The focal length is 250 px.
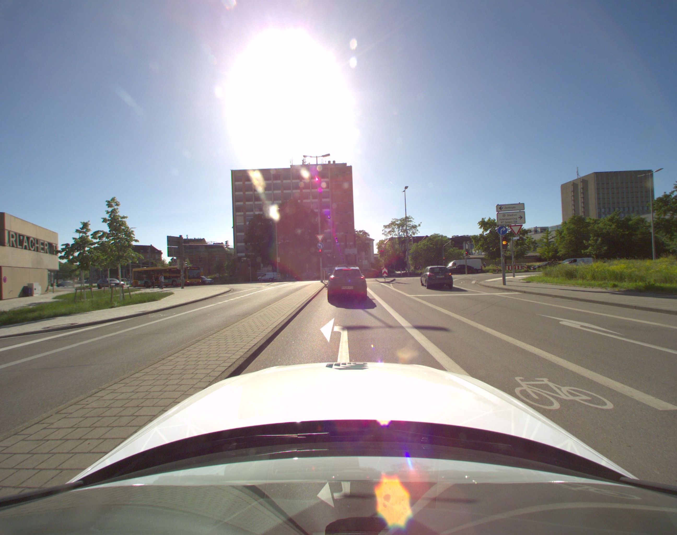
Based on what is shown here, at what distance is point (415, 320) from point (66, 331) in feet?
33.8

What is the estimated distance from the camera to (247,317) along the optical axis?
7.44m

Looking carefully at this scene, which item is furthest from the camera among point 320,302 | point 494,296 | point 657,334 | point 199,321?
point 494,296

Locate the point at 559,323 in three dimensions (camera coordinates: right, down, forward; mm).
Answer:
(5533, 1439, 6475)

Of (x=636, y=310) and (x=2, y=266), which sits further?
(x=2, y=266)

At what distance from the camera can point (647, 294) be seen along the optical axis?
9.91 meters

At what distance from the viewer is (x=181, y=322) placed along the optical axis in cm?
790

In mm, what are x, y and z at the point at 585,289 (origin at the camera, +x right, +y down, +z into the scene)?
(11832, 1110, 12392)

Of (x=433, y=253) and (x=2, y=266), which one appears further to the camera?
(x=433, y=253)

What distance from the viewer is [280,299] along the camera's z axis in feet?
37.4

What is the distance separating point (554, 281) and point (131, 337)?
2026 cm

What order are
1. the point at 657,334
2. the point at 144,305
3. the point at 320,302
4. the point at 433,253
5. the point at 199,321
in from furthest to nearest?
1. the point at 433,253
2. the point at 144,305
3. the point at 320,302
4. the point at 199,321
5. the point at 657,334

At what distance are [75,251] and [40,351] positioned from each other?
56.9ft

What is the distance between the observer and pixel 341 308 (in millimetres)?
9486

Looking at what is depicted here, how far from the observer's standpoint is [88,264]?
18.0m

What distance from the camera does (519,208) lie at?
52.9 feet

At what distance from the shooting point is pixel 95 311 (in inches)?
472

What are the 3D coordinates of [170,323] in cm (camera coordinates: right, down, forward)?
(-537, 176, 786)

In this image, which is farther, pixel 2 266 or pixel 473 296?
pixel 2 266

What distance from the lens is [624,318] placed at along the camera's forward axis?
6.78 metres

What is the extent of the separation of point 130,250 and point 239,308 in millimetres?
10779

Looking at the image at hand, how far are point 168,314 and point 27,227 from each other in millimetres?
30255

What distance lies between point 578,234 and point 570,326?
68.5 metres
